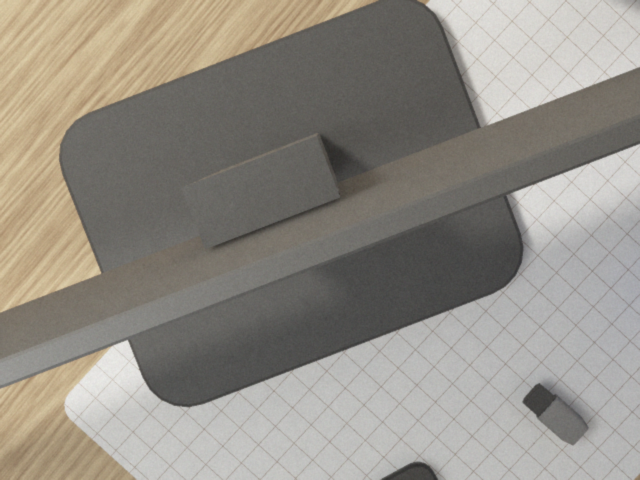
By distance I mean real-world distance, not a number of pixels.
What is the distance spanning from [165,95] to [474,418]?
0.24 m

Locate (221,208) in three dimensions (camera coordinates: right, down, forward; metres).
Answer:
(-0.037, -0.012, 0.640)

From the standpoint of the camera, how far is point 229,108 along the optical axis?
90.7 cm

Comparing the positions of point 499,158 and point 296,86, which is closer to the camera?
point 499,158

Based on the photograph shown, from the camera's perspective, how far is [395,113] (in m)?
0.91

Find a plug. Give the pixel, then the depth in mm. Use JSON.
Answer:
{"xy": [555, 414], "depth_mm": 913}

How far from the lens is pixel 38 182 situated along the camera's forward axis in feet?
3.02

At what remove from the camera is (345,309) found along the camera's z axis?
2.998 feet

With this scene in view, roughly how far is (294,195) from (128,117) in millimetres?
288

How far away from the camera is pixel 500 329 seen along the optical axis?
924 mm

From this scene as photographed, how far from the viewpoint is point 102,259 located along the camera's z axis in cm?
91.2

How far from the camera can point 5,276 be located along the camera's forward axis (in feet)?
3.03

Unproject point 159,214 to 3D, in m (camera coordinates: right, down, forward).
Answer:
(-0.087, -0.014, 0.911)

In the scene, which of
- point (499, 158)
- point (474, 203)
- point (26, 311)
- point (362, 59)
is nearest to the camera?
point (474, 203)

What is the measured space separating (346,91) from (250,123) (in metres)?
0.05

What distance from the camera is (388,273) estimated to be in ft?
2.99

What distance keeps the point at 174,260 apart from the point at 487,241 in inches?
10.81

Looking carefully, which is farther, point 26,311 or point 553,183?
point 553,183
